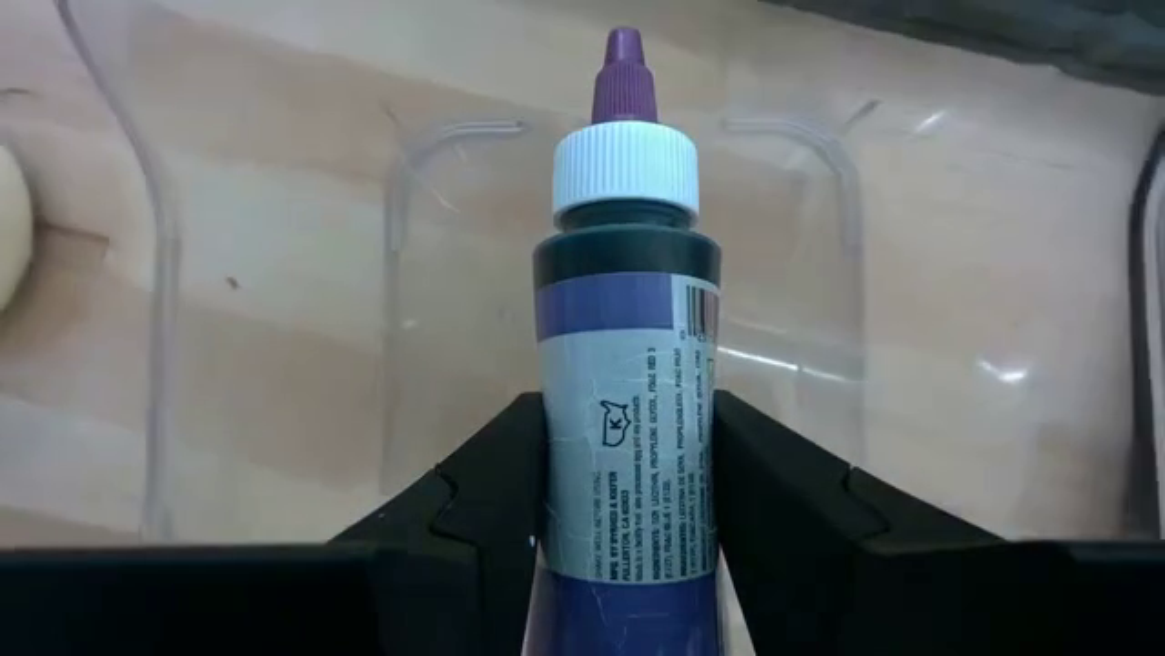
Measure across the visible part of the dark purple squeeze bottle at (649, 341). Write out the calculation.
True size ≈ 2.9 cm
Edge pixels: (537, 341), (716, 341)
Size in the image = 716 - 537 = 179 px
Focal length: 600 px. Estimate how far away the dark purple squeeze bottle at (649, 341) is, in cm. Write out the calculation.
Distance = focal length * true size / size in the image = 600 * 2.9 / 179 = 9.7 cm
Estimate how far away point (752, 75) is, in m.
0.185
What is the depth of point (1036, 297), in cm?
18.1
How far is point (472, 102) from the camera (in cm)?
18.6
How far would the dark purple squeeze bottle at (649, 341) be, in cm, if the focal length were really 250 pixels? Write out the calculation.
Distance = focal length * true size / size in the image = 250 * 2.9 / 179 = 4.1 cm
